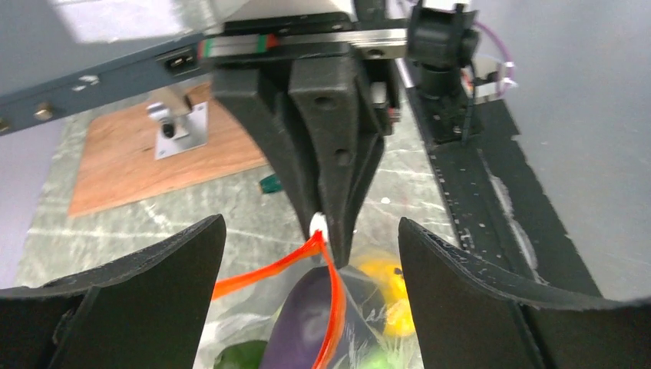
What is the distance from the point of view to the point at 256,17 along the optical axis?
118mm

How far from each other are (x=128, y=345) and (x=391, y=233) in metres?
0.386

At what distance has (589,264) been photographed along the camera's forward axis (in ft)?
1.198

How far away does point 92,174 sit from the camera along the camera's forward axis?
61.5cm

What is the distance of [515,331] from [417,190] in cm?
40.9

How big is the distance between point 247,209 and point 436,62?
1.097 ft

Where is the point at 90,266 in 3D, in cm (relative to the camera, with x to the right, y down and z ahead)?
(-37.7, 12.8, 52.7)

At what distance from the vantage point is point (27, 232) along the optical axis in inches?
23.33

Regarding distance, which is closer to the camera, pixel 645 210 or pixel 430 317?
pixel 430 317

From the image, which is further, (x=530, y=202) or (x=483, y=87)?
(x=483, y=87)

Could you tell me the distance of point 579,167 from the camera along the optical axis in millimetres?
414

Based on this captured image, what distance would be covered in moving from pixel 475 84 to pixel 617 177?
8.01 inches

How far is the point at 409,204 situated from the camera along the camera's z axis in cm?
44.9

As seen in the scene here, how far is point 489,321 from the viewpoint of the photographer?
67 mm

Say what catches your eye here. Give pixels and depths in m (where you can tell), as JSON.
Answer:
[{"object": "yellow fruit", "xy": [388, 284]}, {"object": "wooden board", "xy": [146, 154], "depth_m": 0.599}]

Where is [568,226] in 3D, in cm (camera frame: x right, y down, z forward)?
(28.8, 4.7, 38.7)

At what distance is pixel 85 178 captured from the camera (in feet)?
2.017

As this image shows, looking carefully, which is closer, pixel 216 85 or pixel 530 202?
pixel 216 85
